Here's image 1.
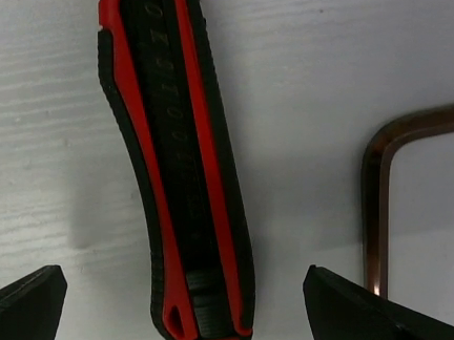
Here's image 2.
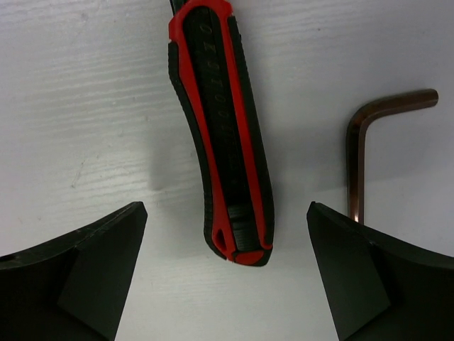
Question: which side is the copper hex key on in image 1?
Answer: right

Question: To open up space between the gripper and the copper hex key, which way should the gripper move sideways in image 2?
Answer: left

